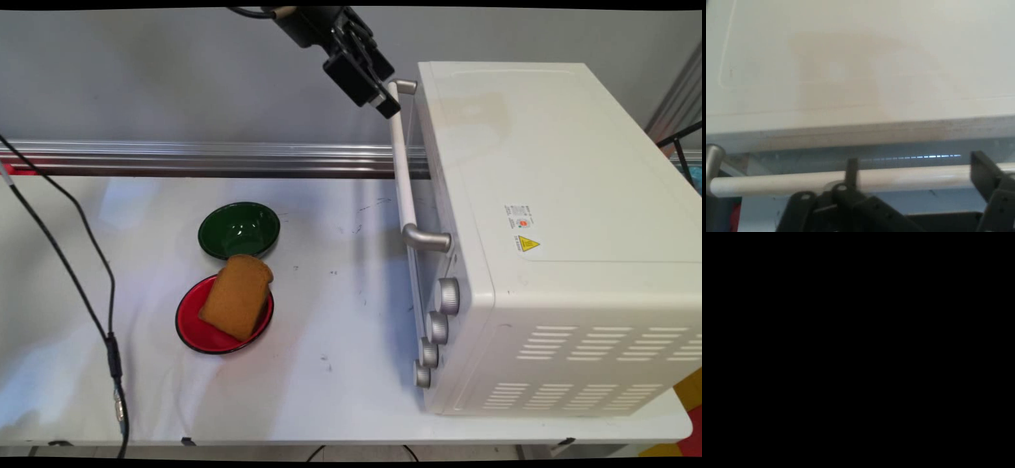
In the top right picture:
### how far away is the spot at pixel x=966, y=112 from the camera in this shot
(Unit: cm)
28.5 cm

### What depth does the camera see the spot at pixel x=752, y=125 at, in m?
0.296 m

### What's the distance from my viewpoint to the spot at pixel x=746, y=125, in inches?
11.7 in

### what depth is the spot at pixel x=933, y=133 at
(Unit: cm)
30.2 cm

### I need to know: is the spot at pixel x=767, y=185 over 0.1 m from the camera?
yes

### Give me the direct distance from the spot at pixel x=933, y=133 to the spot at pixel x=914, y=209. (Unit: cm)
28.8 cm

